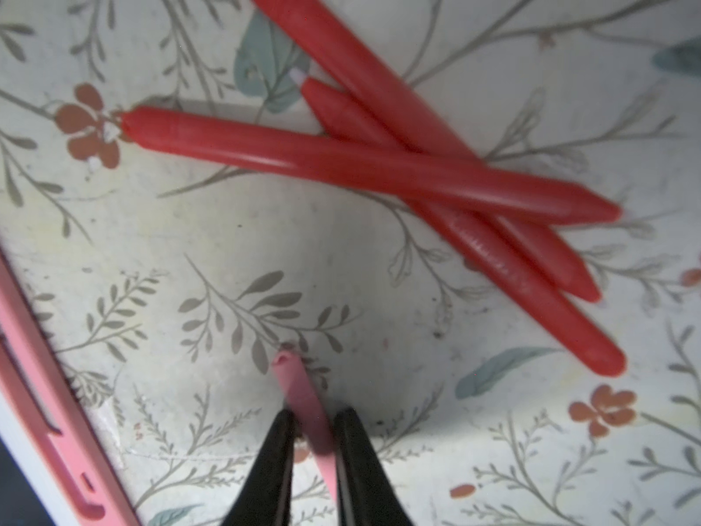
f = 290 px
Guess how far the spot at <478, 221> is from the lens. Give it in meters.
Roughly 0.077 m.
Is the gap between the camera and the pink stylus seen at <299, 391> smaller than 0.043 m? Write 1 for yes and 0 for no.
0
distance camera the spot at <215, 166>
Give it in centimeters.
7.1 cm or so.
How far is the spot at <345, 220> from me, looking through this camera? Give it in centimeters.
The spot at <345, 220> sits about 7.7 cm away.
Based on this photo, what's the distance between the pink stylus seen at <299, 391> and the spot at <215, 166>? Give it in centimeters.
They're about 6.4 cm apart.
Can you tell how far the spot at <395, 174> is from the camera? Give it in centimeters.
About 6.8 cm.
